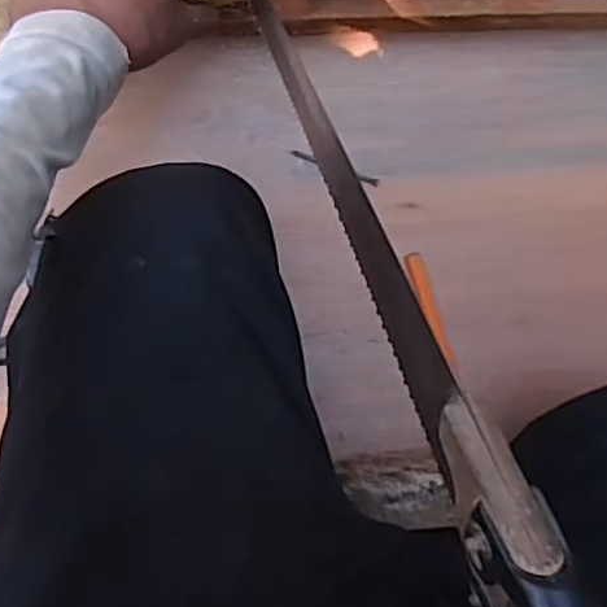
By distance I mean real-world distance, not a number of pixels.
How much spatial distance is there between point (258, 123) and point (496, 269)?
0.225 metres

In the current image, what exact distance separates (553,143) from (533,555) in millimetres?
402

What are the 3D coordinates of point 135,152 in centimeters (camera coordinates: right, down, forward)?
(-13.3, -11.9, 55.3)

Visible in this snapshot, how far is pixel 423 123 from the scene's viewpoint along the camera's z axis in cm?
58.8

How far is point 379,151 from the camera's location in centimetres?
58.5

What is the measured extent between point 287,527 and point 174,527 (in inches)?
2.53

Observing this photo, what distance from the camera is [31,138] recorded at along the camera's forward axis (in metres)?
0.317

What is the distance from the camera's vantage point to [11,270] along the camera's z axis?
297 mm

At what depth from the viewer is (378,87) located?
57.5 centimetres

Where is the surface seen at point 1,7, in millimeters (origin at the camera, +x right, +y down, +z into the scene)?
(-181, -178, 400)

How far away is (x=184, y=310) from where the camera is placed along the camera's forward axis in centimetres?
39.2

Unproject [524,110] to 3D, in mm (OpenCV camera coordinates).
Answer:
(176, -160, 611)

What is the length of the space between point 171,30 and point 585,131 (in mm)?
376

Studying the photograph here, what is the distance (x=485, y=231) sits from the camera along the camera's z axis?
616mm

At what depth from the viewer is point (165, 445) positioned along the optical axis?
38.8cm

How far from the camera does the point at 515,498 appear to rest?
12.66 inches
